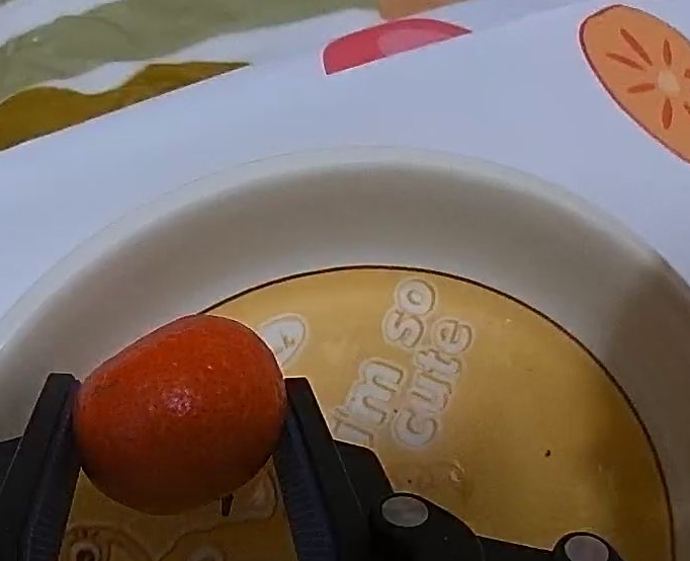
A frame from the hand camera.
- The small tangerine located at (180, 414) is how far from the cream plate located at (488, 211) (centimetres)? Answer in JSON.
- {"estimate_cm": 9.1}
- Need depth of the small tangerine located at (180, 414) from the camera. Answer in centimetres. Answer in JSON.
- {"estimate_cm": 9.1}
- Need depth of the cream plate located at (488, 211) from the camera. Answer in centimetres. Answer in JSON.
- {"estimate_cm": 14.9}
- Tell me the distance between the camera and pixel (385, 282). Answer in centimetres. Answer in JSON.
- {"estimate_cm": 15.9}
- Camera-to-pixel (372, 225) range (centimetres)? Answer in JSON.
- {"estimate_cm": 15.1}
- Give me the range from the camera to pixel (14, 342). Answer in centimetres. Answer in JSON.
- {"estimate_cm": 11.1}
- Is pixel (247, 320) more than 30 centimetres from where the picture was taken? Answer in JSON.
- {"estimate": false}
- How much distance lies between pixel (131, 174) and pixel (372, 225), point to point (centimetres)? Answer in JSON.
- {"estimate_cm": 7.6}
